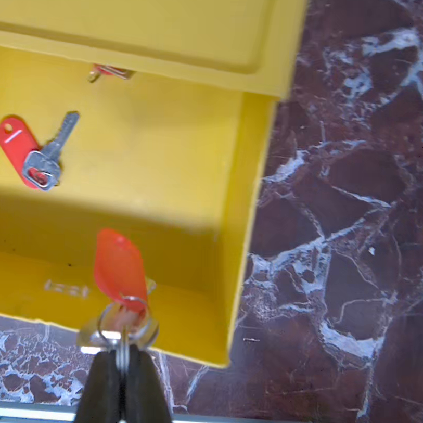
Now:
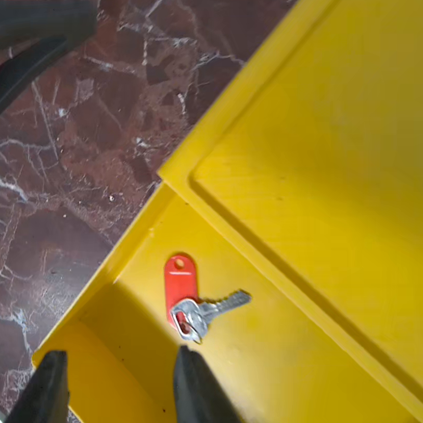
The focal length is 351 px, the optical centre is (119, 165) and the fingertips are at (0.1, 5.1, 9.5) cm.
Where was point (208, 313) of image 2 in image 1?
[53, 152]
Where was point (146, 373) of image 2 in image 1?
[38, 246]
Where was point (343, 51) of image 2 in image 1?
out of view
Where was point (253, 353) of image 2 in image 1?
[106, 161]
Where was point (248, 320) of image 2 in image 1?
[88, 135]
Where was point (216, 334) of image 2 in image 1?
[69, 166]
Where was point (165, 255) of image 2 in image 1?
out of view
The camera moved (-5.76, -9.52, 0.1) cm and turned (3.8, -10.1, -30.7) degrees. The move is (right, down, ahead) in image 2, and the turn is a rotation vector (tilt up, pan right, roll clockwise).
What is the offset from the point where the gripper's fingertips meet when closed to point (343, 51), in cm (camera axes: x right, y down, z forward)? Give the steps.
Same point in image 1: out of view, so can't triangulate
Depth ≈ 16.4 cm
Right of the camera ≈ 10.5 cm
Down from the camera ≈ -5.0 cm
Offset = (right, down, depth) - fingertips = (10.5, -5.0, 16.4) - (0.1, 5.1, 9.5) = (10.4, -10.1, 6.9) cm
Between the fingers? no
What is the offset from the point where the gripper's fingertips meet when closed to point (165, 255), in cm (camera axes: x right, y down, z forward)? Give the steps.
Same point in image 1: out of view, so can't triangulate
Depth ≈ 24.9 cm
Right of the camera ≈ 3.3 cm
Down from the camera ≈ 6.0 cm
Offset = (right, down, depth) - fingertips = (3.3, 6.0, 24.9) - (0.1, 5.1, 9.5) = (3.2, 0.9, 15.4) cm
Between the fingers? no
